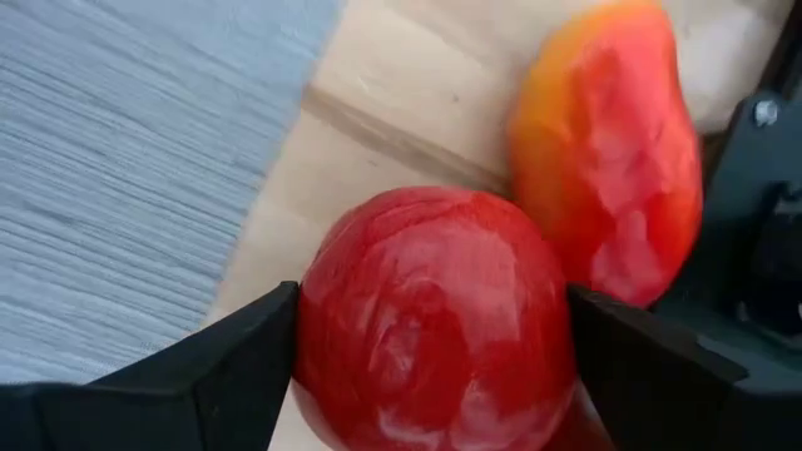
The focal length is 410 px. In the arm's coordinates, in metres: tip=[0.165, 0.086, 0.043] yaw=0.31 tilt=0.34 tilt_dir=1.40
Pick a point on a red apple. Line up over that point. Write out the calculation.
Red apple: pixel (435, 371)
Where the gripper would land: (437, 297)
Offset right in the image ≈ -0.008 m
Offset up in the image ≈ -0.008 m
Image right, in the arm's axes = (cos(yaw), sin(yaw)) = (cos(0.31), sin(0.31)) = (0.952, 0.305)
Image up, in the arm's axes = (-sin(yaw), cos(yaw)) = (-0.305, 0.952)
Move = offset right · image right + offset up · image up = -0.008 · (0.952, 0.305) + (-0.008) · (-0.305, 0.952) = (-0.005, -0.010) m
New position = tip + move = (0.165, 0.086) + (-0.005, -0.010) = (0.160, 0.076) m
Length of the move = √((-0.005)² + (-0.010)²) = 0.011 m
Lined up before the move (within 0.02 m)? 0.011 < 0.02, so yes
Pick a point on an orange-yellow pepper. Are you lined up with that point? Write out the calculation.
Orange-yellow pepper: pixel (603, 135)
Where the gripper would land: (437, 297)
Offset right in the image ≈ 0.057 m
Offset up in the image ≈ 0.047 m
Image right, in the arm's axes = (cos(yaw), sin(yaw)) = (cos(0.31), sin(0.31)) = (0.952, 0.305)
Image up, in the arm's axes = (-sin(yaw), cos(yaw)) = (-0.305, 0.952)
Move = offset right · image right + offset up · image up = 0.057 · (0.952, 0.305) + 0.047 · (-0.305, 0.952) = (0.040, 0.062) m
New position = tip + move = (0.165, 0.086) + (0.040, 0.062) = (0.205, 0.148) m
Length of the move = √(0.040² + 0.062²) = 0.074 m
Lined up (within 0.02 m)? 0.074 ≥ 0.02, so no
